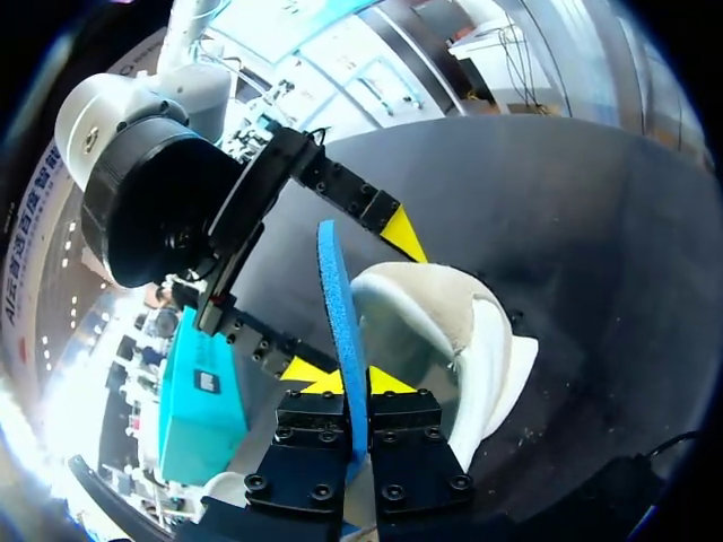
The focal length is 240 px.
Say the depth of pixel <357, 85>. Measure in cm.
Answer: 234.7 centimetres
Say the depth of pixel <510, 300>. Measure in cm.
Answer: 16.1 centimetres
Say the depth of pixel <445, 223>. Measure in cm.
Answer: 24.3 centimetres
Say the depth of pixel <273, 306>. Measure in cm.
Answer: 43.4 centimetres
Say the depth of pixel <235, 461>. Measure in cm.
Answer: 30.2 centimetres
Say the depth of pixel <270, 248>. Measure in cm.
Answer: 60.2 centimetres
